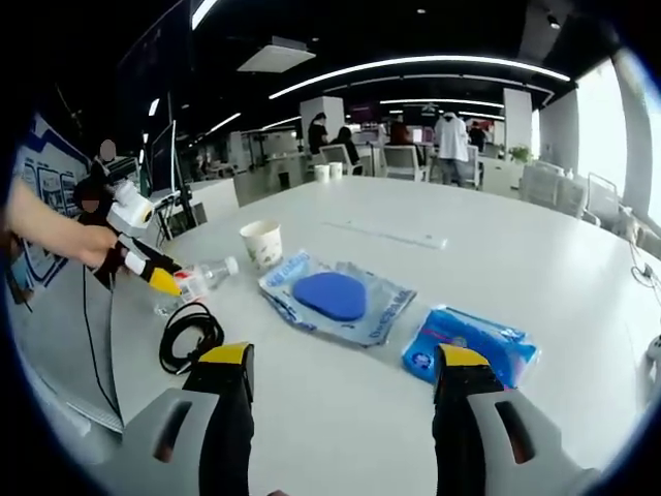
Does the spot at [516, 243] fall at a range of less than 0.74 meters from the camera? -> yes
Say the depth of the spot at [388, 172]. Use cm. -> Depth: 254.9 centimeters.
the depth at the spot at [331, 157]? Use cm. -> 288.5 centimeters from the camera.
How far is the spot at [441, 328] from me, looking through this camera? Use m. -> Somewhere near 0.197 meters.
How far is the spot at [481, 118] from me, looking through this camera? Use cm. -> About 392.2 centimeters from the camera.
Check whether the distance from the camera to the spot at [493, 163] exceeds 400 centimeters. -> no
